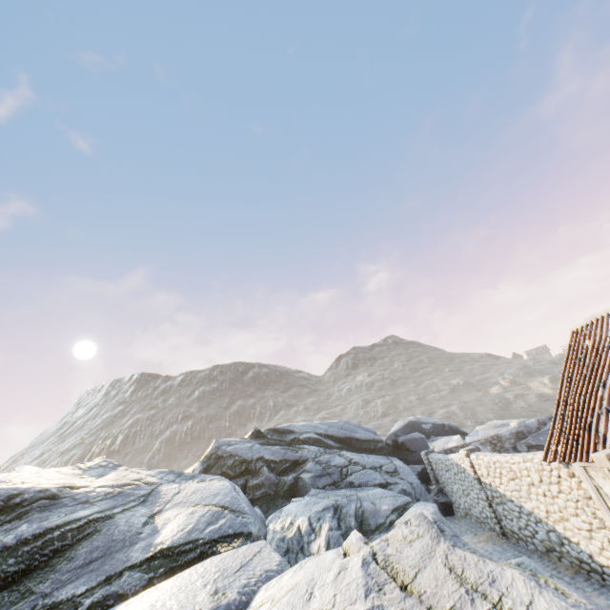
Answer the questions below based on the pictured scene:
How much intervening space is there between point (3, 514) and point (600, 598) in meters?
14.8

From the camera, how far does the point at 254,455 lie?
1702 centimetres

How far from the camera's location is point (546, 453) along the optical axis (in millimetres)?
8070

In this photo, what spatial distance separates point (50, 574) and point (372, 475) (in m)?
12.9

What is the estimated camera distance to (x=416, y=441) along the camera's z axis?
2128 centimetres

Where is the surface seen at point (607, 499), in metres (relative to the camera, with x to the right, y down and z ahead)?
(6.50, 4.19, 6.55)

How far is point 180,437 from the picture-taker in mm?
77812

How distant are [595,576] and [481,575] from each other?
28.3 feet

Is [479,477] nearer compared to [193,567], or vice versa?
[193,567]

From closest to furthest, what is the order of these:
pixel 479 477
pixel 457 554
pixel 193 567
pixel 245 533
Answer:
pixel 457 554
pixel 193 567
pixel 245 533
pixel 479 477

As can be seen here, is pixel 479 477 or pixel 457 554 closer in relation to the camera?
pixel 457 554

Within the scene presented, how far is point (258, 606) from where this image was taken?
14.2ft

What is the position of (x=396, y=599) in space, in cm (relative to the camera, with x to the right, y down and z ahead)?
(96, 311, 323)

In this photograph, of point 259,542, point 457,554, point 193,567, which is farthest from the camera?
point 259,542

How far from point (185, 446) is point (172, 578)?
262 feet

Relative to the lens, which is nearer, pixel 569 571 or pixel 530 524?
pixel 569 571

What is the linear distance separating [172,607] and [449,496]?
1652 centimetres

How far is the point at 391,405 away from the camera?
227 ft

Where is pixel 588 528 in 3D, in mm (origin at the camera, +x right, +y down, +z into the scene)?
(7107, 5602, 7645)

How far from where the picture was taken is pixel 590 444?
22.5 ft

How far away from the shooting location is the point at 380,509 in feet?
35.2

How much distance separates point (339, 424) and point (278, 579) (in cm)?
1872

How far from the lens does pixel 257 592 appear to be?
16.5 feet
